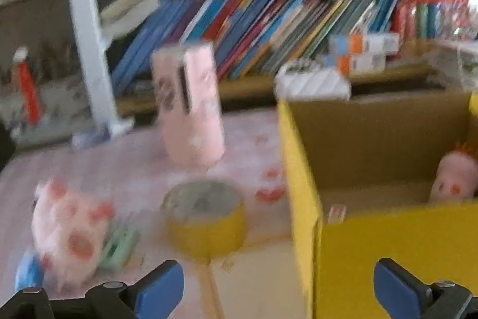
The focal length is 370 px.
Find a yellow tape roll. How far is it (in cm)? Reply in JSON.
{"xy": [204, 213], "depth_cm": 35.4}
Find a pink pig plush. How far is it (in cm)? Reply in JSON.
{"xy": [69, 224], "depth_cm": 30.6}
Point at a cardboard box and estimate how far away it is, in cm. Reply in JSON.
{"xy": [362, 161], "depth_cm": 42.2}
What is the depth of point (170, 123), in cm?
48.1
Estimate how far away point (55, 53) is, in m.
0.732
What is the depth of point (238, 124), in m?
0.639
